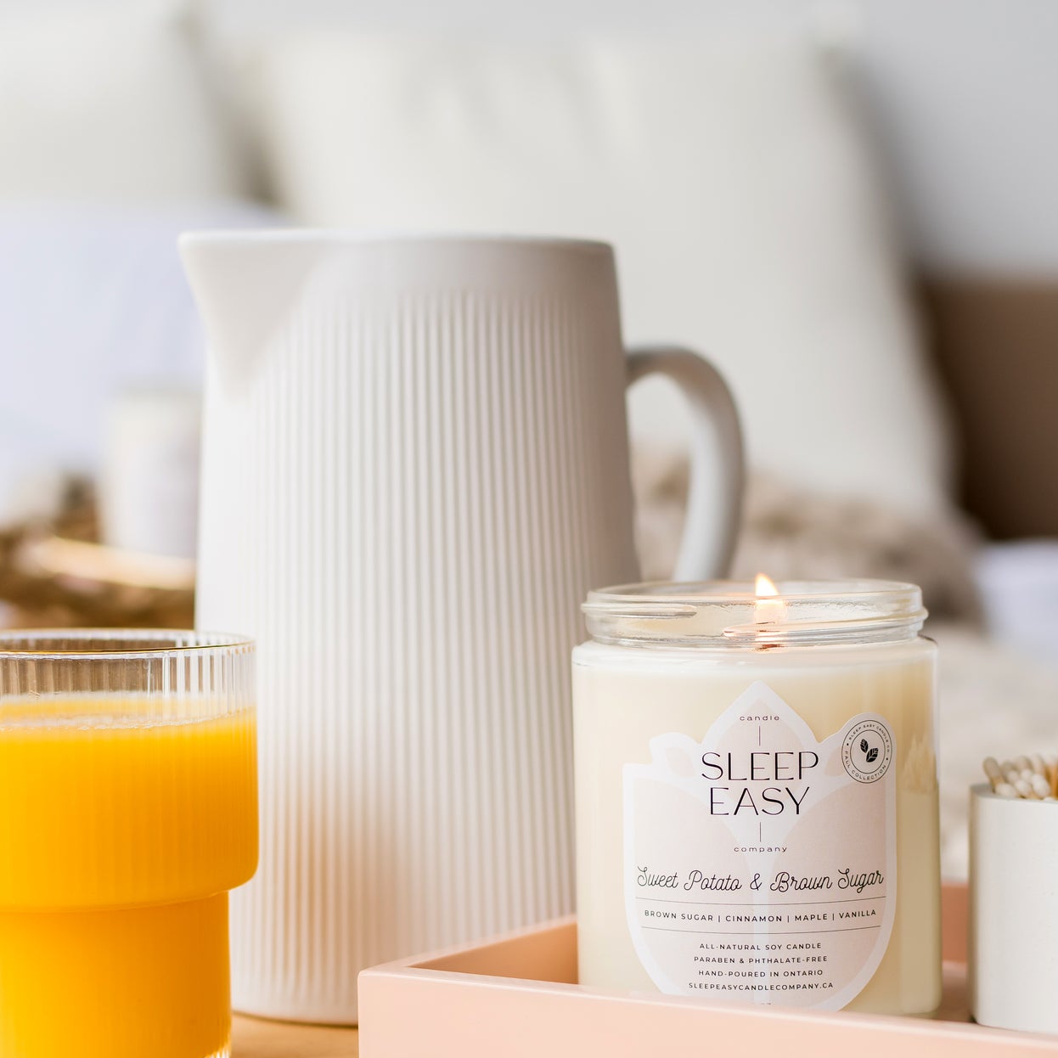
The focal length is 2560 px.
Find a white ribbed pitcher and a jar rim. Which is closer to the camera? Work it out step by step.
White ribbed pitcher: pixel (419, 574), depth: about 67.8 cm
Jar rim: pixel (753, 611), depth: about 61.0 cm
Depths: 61.0 < 67.8
Closer: jar rim
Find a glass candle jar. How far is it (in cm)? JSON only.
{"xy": [757, 794], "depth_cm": 58.9}
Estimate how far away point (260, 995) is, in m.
0.695
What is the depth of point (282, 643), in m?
0.684
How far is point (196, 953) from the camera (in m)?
0.631
